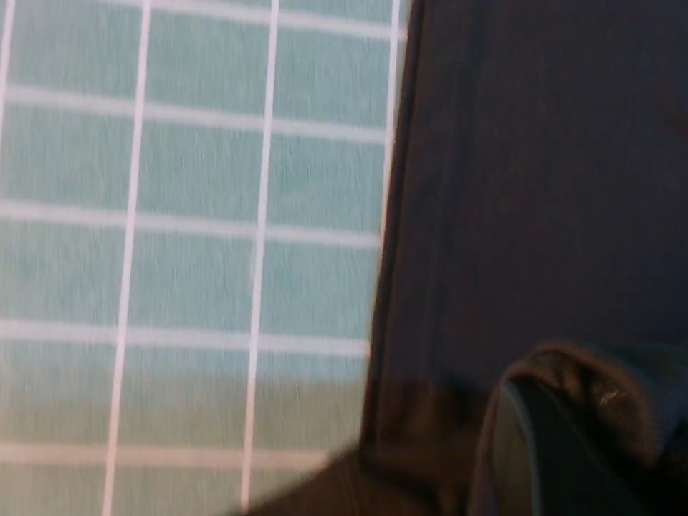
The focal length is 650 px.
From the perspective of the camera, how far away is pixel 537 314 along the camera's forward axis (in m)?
0.258

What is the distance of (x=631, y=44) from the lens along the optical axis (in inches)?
10.87

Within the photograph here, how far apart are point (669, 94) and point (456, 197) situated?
0.101 metres

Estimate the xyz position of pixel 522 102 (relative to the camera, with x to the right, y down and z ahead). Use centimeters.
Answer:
(7.1, -6.2, 26.6)

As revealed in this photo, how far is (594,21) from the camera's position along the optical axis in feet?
0.902

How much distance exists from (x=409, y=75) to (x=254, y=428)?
0.493ft

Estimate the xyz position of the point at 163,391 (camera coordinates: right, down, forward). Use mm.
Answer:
(-66, 49, 233)

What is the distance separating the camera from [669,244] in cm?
27.0

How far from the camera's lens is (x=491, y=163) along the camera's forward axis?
262 mm

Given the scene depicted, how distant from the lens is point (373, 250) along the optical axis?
0.827 feet

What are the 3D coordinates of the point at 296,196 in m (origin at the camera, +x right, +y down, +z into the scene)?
(-0.018, -0.024, 0.250)

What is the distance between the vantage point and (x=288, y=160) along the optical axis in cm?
25.0

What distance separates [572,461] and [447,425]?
15.8 cm

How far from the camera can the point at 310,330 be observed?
9.67 inches

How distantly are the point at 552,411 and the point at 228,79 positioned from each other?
7.44 inches

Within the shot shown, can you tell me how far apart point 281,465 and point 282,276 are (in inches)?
2.76

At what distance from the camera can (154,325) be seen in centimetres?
23.5
